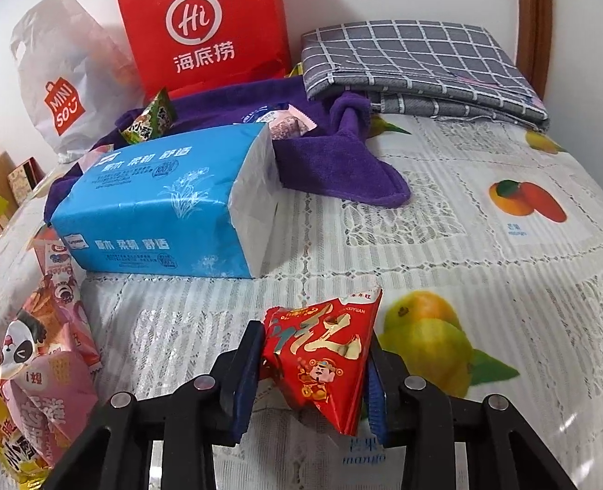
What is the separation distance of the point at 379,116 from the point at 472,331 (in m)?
0.253

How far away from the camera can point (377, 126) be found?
27.0cm

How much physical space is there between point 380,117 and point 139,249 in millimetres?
268

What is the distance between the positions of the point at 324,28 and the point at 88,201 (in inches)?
17.26

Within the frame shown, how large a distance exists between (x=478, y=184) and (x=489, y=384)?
0.162 metres

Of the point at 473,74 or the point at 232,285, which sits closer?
the point at 232,285

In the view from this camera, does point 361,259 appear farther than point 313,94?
No

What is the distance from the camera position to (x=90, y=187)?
0.150m

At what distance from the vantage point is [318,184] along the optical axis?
7.89 inches

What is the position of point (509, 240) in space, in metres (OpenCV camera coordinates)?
(0.138, -0.005, 0.153)

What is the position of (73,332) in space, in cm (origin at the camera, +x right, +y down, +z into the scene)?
(-13.8, 5.0, 12.4)

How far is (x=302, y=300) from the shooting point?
0.145m

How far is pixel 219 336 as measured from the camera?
135 mm

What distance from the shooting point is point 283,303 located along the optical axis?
0.474 ft

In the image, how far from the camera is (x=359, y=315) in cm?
9.5

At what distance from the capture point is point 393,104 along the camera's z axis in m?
0.281

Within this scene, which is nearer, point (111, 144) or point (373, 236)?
point (373, 236)

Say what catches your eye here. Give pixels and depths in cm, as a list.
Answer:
- blue tissue pack [165,200]: 12.6 cm
